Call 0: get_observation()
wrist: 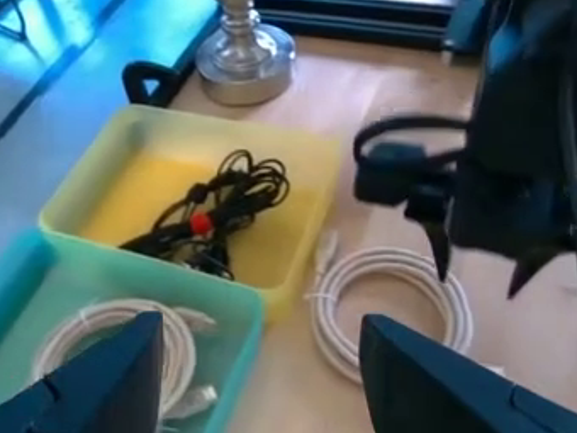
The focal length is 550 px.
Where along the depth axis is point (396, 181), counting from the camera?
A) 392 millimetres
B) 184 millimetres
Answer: A) 392 millimetres
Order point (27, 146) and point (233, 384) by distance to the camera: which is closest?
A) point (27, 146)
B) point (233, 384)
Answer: B) point (233, 384)
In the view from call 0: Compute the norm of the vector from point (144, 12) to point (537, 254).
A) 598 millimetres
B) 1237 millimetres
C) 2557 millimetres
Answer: C) 2557 millimetres
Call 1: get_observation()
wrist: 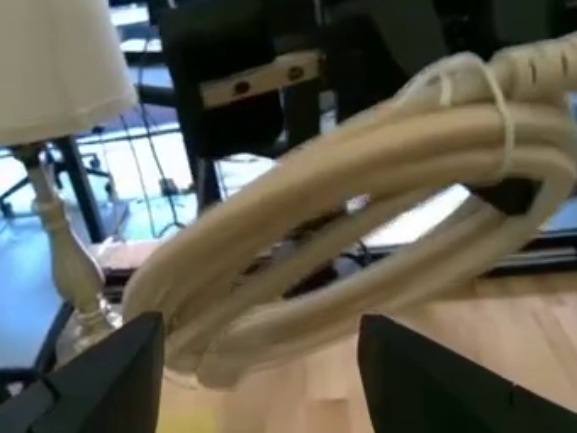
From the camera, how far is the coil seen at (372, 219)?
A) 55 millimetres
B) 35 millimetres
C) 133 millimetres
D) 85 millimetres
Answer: C) 133 millimetres
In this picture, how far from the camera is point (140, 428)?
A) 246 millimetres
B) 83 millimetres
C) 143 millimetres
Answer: B) 83 millimetres
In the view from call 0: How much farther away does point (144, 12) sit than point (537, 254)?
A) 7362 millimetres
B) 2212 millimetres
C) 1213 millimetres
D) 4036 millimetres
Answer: B) 2212 millimetres
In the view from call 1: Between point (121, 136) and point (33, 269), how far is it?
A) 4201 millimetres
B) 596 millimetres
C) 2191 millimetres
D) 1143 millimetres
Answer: D) 1143 millimetres
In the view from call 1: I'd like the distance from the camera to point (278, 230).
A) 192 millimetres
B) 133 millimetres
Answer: B) 133 millimetres
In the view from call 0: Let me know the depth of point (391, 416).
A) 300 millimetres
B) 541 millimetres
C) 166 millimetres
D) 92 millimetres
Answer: D) 92 millimetres
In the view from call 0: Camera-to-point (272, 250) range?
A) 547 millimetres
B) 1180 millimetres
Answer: A) 547 millimetres
